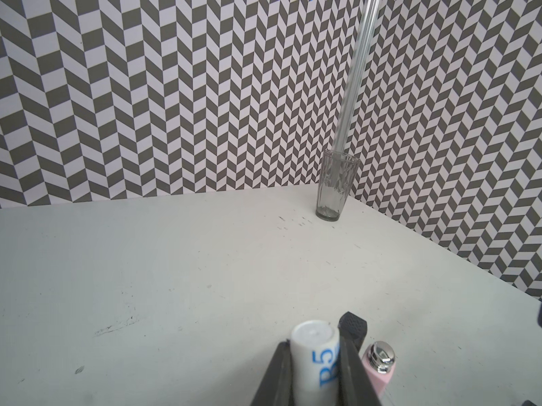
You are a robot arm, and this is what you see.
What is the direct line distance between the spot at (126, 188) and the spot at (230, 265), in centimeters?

28.9 centimeters

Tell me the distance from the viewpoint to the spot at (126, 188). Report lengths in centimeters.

49.7 centimeters

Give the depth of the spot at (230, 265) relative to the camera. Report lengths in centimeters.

34.1 centimeters

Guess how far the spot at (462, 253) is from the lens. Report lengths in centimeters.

49.0 centimeters

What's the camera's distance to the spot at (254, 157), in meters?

0.613 meters

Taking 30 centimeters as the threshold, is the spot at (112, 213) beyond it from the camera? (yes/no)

yes

